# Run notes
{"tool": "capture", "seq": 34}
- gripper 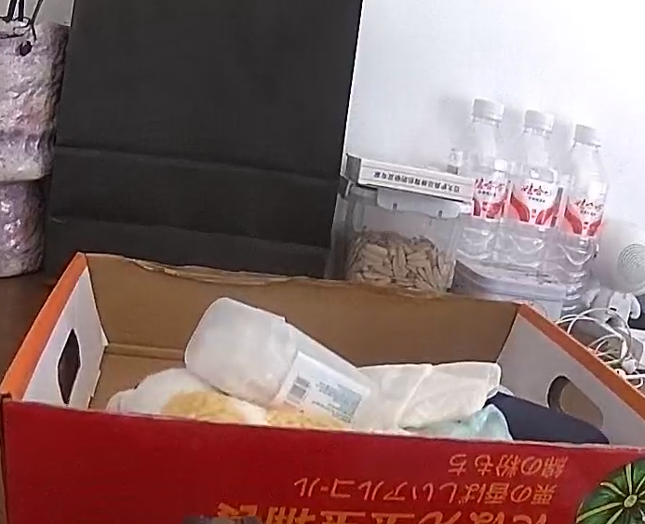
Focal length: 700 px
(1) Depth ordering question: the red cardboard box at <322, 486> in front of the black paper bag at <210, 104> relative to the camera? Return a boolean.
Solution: True
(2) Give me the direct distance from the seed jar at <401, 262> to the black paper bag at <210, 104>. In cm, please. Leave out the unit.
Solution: 22.2
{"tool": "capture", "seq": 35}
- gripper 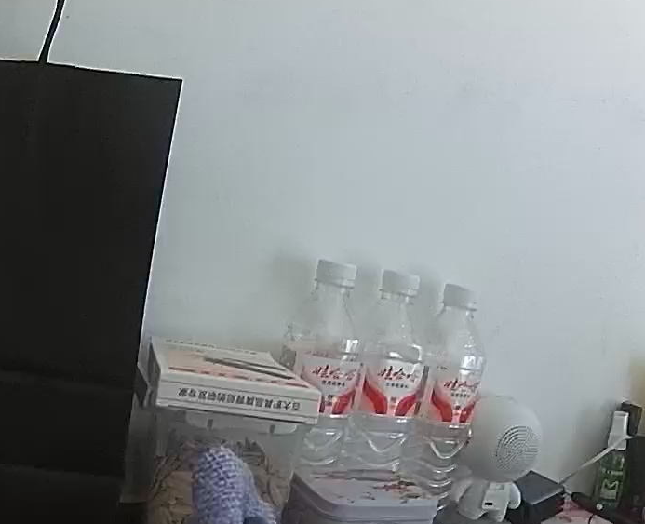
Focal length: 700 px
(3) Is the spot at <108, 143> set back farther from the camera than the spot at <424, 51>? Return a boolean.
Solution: False
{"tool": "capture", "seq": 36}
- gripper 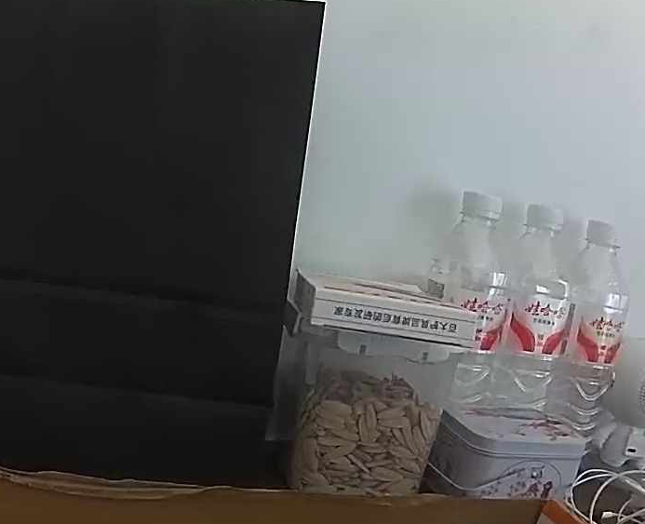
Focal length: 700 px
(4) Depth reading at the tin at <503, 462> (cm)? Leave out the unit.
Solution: 46.4
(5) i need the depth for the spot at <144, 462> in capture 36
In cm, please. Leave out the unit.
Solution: 43.1
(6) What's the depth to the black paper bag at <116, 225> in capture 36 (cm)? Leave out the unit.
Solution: 41.8
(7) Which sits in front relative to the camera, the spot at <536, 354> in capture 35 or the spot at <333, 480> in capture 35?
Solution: spot at <333, 480> in capture 35
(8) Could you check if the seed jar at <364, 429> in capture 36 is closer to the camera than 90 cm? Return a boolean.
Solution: True
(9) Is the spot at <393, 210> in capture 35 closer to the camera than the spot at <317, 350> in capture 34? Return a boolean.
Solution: False
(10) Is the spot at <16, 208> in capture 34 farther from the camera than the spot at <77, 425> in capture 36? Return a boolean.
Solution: True
